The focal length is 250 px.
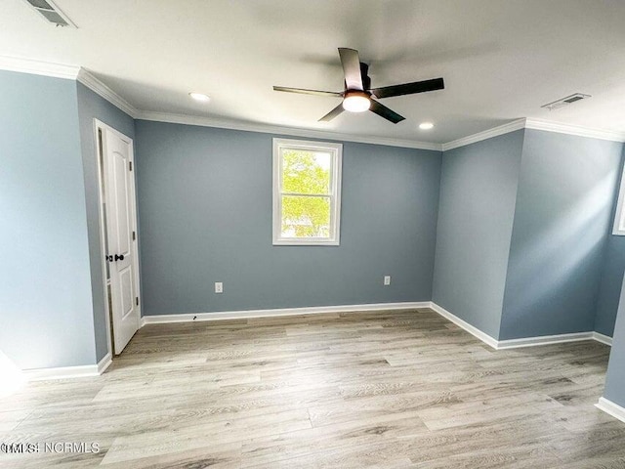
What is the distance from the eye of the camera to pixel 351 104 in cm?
157

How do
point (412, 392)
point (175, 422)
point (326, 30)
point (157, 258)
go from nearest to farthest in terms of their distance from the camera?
point (326, 30), point (175, 422), point (412, 392), point (157, 258)

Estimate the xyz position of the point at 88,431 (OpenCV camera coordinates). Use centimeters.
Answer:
(-142, 125, 159)

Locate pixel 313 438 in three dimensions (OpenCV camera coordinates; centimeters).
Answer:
(1, 128, 159)

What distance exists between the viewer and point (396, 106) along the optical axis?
7.57 feet

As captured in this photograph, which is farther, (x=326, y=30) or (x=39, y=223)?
(x=39, y=223)

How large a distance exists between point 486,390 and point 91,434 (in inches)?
113

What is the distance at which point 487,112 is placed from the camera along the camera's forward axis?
2.38 m

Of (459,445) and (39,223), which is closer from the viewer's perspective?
(459,445)

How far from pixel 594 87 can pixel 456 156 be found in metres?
1.58

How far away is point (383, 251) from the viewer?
3629 mm

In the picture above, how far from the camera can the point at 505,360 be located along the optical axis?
2529mm

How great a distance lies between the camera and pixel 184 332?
2.87 metres

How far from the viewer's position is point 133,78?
199 cm

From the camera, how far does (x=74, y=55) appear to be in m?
1.67

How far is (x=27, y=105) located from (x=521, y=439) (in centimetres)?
407

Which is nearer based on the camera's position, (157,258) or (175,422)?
(175,422)

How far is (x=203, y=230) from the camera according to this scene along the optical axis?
10.1 feet

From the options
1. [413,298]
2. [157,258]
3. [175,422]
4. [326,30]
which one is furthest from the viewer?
[413,298]

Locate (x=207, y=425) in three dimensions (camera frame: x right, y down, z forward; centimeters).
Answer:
(-70, 126, 167)

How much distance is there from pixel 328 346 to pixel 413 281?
1800 millimetres

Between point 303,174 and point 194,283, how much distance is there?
6.41ft

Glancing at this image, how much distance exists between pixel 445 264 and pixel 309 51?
3199 millimetres
